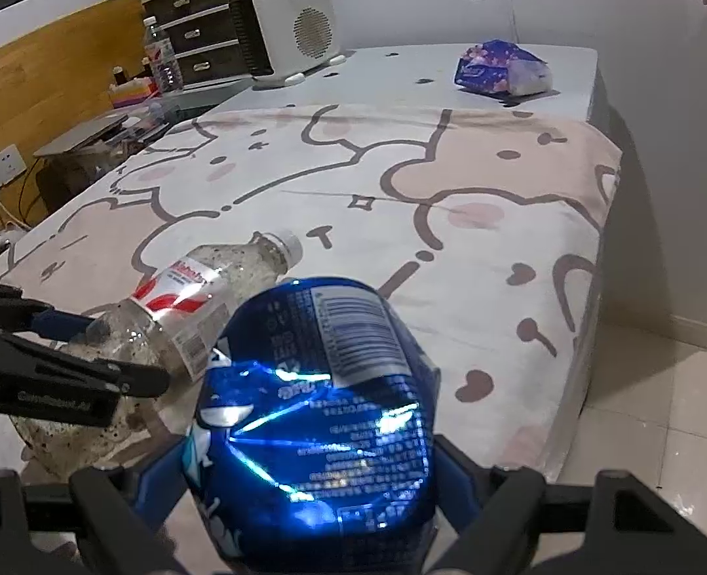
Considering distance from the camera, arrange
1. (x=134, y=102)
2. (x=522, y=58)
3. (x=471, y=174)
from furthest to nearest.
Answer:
(x=134, y=102) > (x=522, y=58) > (x=471, y=174)

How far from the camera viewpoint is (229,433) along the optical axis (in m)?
0.116

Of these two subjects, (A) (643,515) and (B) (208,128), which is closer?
(A) (643,515)

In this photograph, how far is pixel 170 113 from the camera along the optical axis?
109.4cm

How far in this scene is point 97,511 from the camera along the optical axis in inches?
2.71

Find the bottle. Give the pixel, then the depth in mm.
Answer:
(196, 295), 279 mm

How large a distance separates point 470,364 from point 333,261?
154 mm

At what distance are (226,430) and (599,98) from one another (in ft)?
2.679

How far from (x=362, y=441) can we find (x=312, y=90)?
33.21 inches

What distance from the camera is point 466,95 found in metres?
0.667

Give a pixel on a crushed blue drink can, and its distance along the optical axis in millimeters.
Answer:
(320, 405), 123 millimeters

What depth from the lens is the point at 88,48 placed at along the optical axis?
3.872ft

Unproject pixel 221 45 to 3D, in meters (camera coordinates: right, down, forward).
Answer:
(-0.307, -0.597, 1.054)

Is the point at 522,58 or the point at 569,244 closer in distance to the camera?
the point at 569,244

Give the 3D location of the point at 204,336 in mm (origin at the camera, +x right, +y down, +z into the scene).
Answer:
(-88, 28, 280)

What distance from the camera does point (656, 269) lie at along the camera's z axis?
108.8cm

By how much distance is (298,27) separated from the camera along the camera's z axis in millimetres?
891

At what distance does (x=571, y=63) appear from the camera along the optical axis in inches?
29.31

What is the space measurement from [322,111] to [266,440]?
62.1 cm
